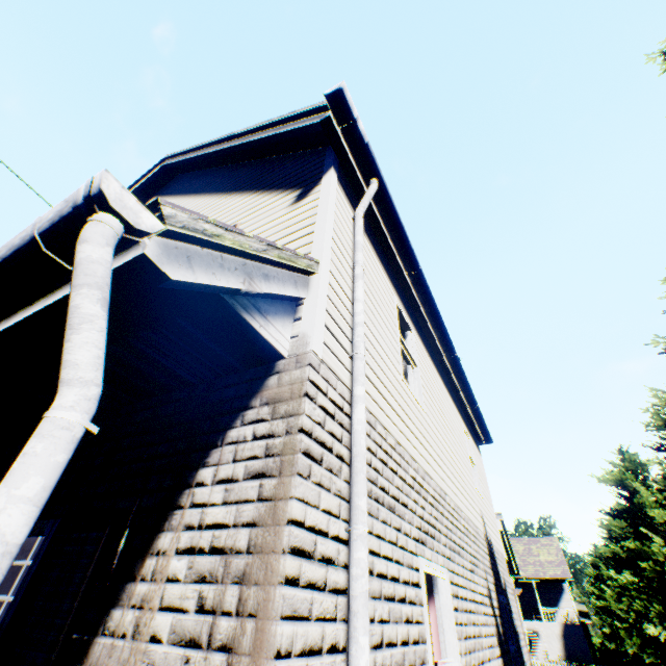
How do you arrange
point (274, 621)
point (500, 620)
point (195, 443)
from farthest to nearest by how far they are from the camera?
point (500, 620) > point (195, 443) > point (274, 621)

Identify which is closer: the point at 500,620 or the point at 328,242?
the point at 328,242

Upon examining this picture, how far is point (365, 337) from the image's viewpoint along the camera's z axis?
11.3ft

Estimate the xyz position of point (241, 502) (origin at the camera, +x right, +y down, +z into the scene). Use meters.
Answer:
(-0.50, 0.93, 1.83)

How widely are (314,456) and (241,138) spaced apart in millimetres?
5766

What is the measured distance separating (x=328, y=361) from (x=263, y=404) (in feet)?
1.87

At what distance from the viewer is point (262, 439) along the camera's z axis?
6.64ft

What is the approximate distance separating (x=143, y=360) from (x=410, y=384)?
13.0 ft

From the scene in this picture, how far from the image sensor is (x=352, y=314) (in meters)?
3.27

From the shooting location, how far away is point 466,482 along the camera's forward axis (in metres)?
6.74

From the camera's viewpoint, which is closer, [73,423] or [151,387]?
[73,423]

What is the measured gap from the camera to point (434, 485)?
4320 millimetres

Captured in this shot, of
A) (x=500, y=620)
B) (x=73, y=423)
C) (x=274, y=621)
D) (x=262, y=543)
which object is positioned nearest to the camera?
(x=73, y=423)

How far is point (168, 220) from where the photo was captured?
57.2 inches

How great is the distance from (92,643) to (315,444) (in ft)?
5.03

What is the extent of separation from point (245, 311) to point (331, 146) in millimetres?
3230

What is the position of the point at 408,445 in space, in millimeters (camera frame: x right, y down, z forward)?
(851, 1273, 3756)

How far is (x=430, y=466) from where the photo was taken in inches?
173

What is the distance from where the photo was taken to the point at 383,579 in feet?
7.62

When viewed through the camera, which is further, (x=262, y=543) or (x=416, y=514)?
(x=416, y=514)

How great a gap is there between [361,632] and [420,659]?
4.41ft

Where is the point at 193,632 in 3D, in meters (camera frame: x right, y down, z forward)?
(-0.65, 1.38, 1.54)

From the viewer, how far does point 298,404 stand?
6.77 feet
